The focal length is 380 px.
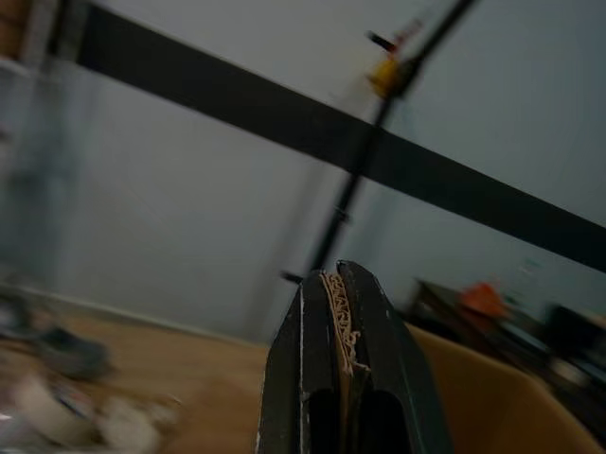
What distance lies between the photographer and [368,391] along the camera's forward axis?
65 millimetres

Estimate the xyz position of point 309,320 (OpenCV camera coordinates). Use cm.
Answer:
(0.1, 2.0, 7.9)

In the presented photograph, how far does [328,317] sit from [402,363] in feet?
0.06

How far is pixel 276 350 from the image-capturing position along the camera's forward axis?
0.251 feet

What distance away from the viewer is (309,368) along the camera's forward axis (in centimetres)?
6.9

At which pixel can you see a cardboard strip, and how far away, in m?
[337, 317], 0.079 m

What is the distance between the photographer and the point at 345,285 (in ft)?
0.28

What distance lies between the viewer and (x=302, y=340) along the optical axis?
7.5cm

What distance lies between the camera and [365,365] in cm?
6.8

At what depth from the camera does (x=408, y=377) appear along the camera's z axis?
0.07 metres

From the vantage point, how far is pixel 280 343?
77 millimetres

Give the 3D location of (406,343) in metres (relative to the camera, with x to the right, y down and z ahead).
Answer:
(0.020, 0.024, 0.076)
